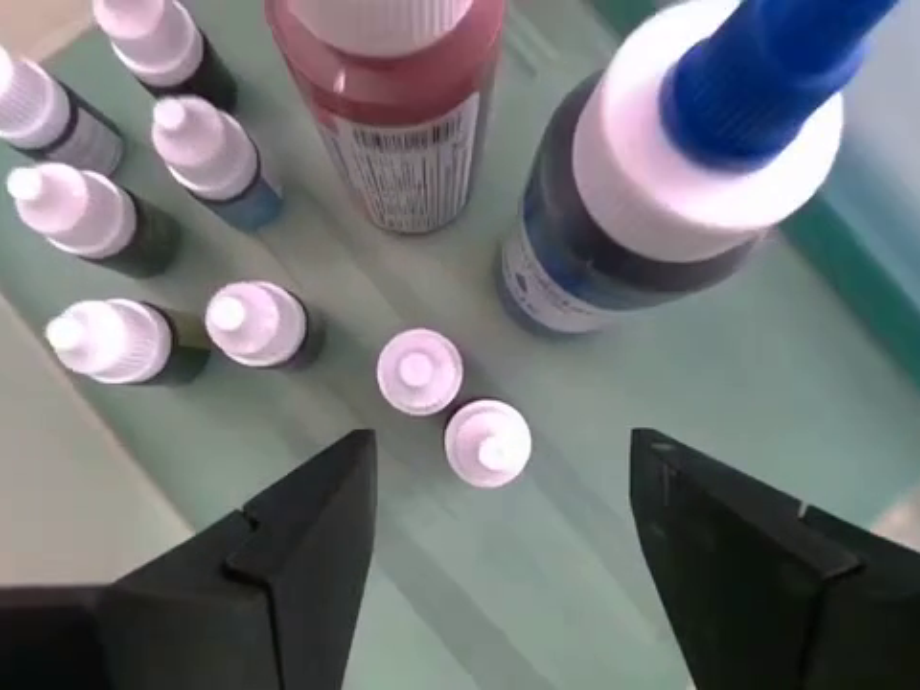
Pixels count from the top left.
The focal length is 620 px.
Input: How far from the camera would you say the blue bottle @ (690, 144) is?
Output: 6.7 cm.
Input: I'm about to grab the white cap @ (422, 357). How wide is it?
Output: 1.8 cm.
Input: Which is at less depth: the pink-red bottle @ (391, 58) or the small white-capped bottle @ (22, 104)?
Output: The pink-red bottle.
